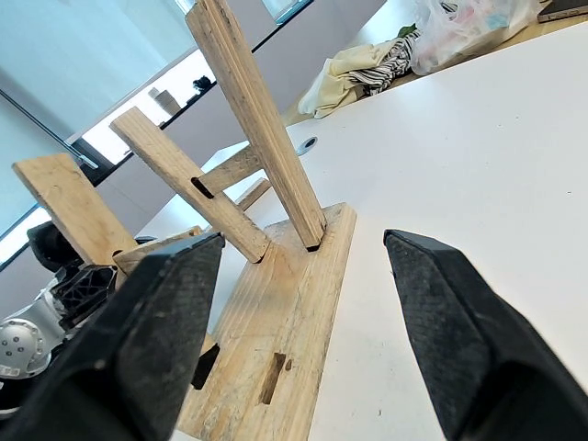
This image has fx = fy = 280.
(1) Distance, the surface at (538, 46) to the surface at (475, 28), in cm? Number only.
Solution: 13.4
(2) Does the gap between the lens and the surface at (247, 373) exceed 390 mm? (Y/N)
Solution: N
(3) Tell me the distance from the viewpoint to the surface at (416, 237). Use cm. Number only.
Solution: 9.0
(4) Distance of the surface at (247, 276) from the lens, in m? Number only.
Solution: 0.333
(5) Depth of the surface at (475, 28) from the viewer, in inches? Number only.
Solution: 16.9
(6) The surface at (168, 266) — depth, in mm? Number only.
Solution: 68
